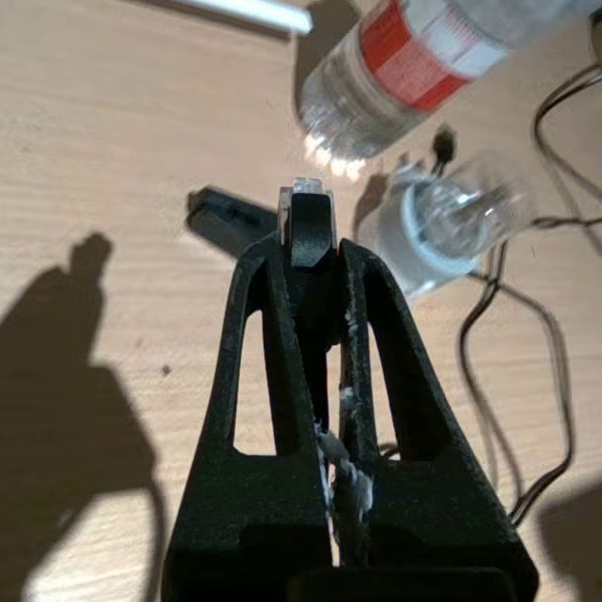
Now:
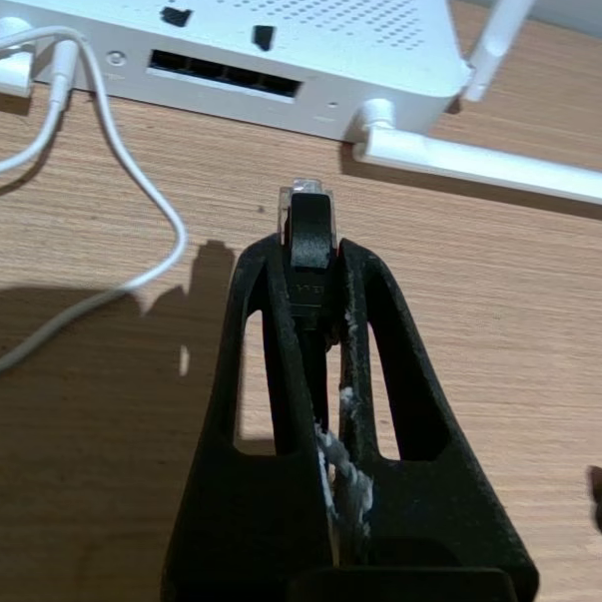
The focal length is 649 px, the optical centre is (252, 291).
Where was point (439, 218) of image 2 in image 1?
[93, 13]
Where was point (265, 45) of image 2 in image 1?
out of view
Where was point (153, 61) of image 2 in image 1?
out of view
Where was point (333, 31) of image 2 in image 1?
out of view
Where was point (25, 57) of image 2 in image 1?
out of view
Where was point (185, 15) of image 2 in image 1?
out of view
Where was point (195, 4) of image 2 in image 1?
out of view
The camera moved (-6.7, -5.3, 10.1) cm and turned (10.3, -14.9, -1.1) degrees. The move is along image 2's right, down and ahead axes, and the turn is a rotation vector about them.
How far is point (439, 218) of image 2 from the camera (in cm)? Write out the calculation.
Match in image 1: (93, 13)
Lens distortion: small
Corrected for the turn = (93, 13) rotated by (-10.3, 14.9, 1.1) degrees = (273, 147)
Shift in x = 273 - 439 = -166 px
Pixels from centre = 273 - 252 = 21 px
Depth = (focal length * move right - pixels from centre * move ahead) / shift = (649 * (-6.7) - 21 * 10.1) / (-166) = (-4348.3 - 212.1) / (-166) = -4560.4 / (-166) = 27.5 cm
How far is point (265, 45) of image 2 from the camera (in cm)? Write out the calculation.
Match in image 1: out of view, so can't triangulate
Depth: about 22.9 cm
